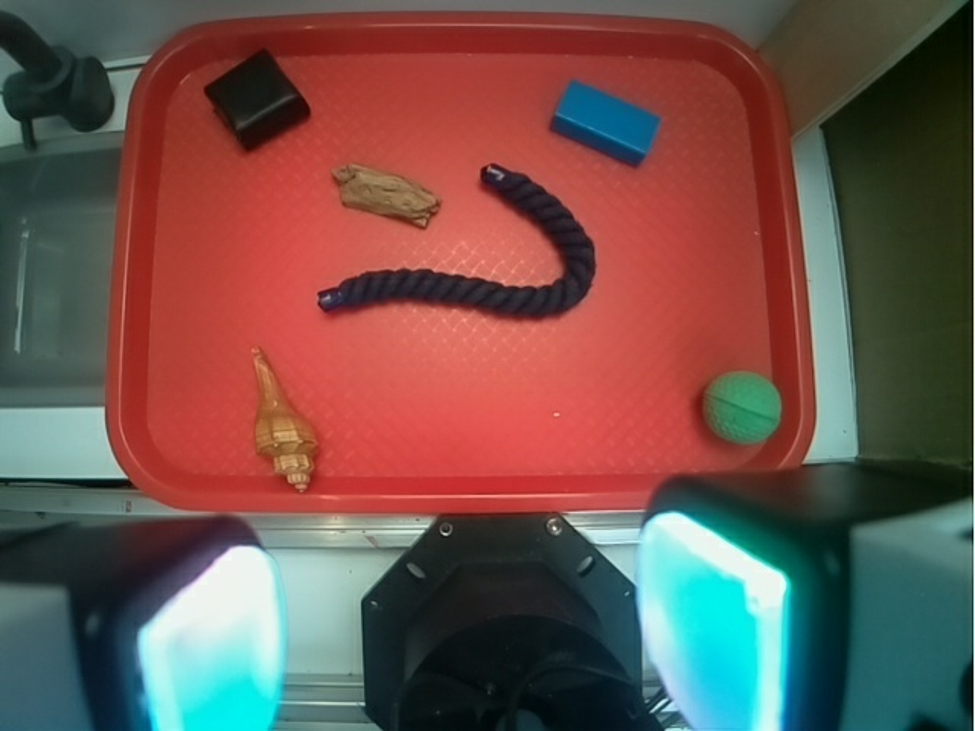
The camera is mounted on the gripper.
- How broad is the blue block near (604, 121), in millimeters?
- 35mm
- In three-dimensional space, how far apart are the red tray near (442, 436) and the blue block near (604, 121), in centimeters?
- 21.6cm
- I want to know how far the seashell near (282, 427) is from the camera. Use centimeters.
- 27.7cm
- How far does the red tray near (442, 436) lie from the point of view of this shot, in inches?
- 11.6in
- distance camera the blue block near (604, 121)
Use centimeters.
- 30.2cm
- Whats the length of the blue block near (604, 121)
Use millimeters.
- 62mm
